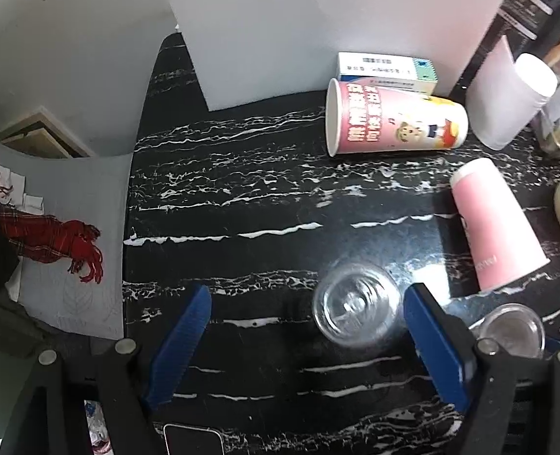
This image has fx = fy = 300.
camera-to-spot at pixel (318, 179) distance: 364 mm
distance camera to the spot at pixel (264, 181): 370 mm
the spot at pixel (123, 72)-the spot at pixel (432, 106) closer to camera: the spot at pixel (432, 106)
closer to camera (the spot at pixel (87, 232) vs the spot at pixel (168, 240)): the spot at pixel (168, 240)
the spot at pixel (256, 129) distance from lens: 392 mm
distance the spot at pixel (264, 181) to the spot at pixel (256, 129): 80 mm
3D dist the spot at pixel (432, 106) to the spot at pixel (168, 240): 361 mm
